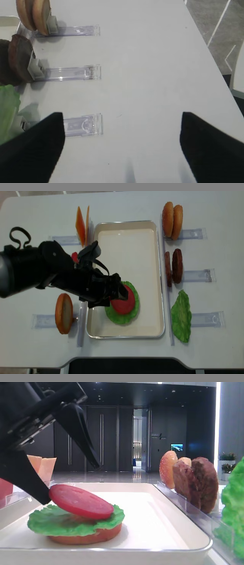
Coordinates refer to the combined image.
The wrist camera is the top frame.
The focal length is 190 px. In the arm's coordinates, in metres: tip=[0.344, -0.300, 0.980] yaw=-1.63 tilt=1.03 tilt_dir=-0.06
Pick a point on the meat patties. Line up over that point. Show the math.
Meat patties: pixel (17, 57)
Going straight down, the gripper lands at: (121, 180)
Error right in the picture ≈ -0.160 m
Error up in the picture ≈ 0.154 m
Picture right, in the arm's axes = (cos(yaw), sin(yaw)) = (cos(-1.63), sin(-1.63)) = (-0.059, -0.998)
Picture up, in the arm's axes = (-sin(yaw), cos(yaw)) = (0.998, -0.059)
Move = error right × picture right + error up × picture up = -0.160 × (-0.059, -0.998) + 0.154 × (0.998, -0.059) = (0.163, 0.151) m
Target = tip + move = (0.344, -0.300) + (0.163, 0.151) = (0.507, -0.149) m
Distance to move = √(0.163² + 0.151²) = 0.222 m
Lined up before moving (within 0.02 m)? 0.222 ≥ 0.02, so no
